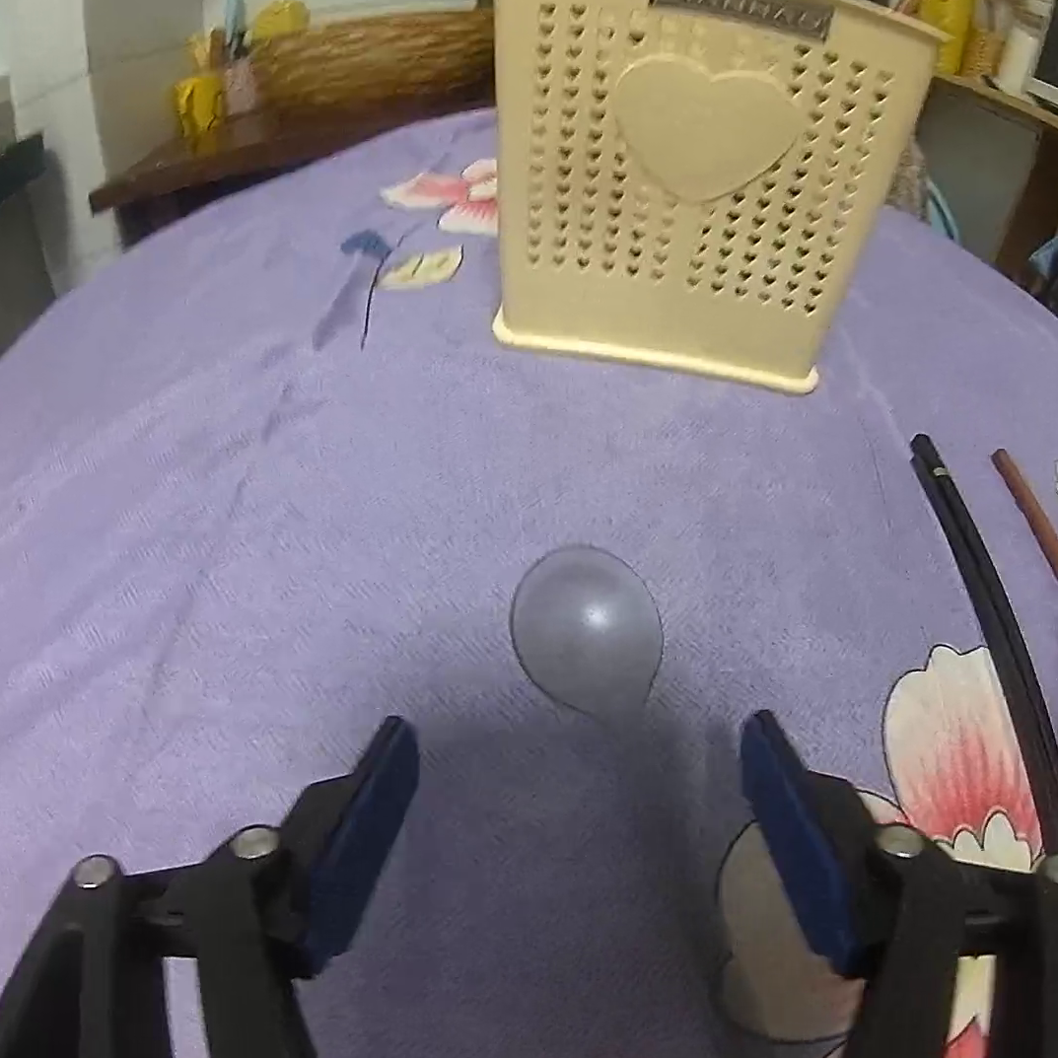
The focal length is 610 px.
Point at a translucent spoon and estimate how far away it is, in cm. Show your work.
Position in the image: (587, 630)
Opposite edges: (512, 605), (662, 655)
Size in pixels = sqrt((662 - 512)^2 + (655 - 605)^2) = 158 px
Physical size ≈ 4.0 cm
Depth = focal length * physical size / size in pixels = 610 * 4.0 / 158 = 15.4 cm
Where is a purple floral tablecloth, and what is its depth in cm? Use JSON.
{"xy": [185, 497], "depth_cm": 16.4}
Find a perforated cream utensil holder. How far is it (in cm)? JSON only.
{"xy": [698, 181], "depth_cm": 16.1}
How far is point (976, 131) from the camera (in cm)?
75.4
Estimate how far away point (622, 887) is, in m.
0.11
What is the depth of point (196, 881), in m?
0.06
